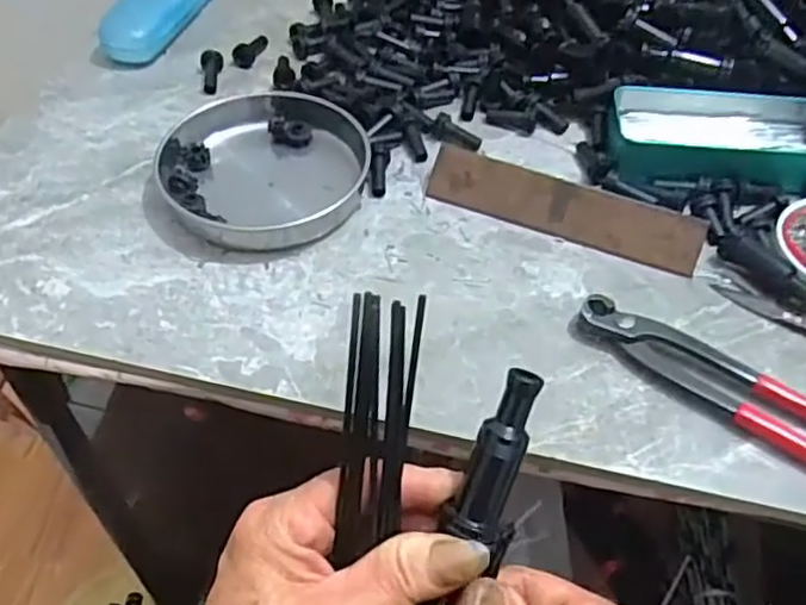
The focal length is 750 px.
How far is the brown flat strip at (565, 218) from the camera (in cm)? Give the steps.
Opposite edges: (430, 170), (701, 250)
Actual span ≈ 18.5 cm
Apparent span = √((701 - 430)² + (250 - 170)²) = 283 px
Depth = focal length · actual span / apparent span = 750 · 18.5 / 283 = 49.0 cm
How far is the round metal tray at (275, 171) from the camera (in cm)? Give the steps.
Opposite edges: (153, 171), (369, 171)
Actual span ≈ 14.8 cm
Apparent span = 369 - 153 = 216 px
Depth = focal length · actual span / apparent span = 750 · 14.8 / 216 = 51.4 cm
